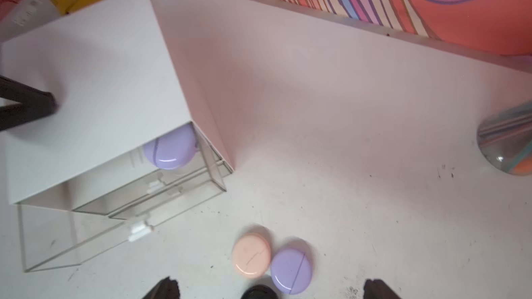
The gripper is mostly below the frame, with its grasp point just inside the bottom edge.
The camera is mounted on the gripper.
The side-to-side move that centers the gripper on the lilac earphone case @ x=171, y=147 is 96 mm left.
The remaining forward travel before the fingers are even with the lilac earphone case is 125 mm.
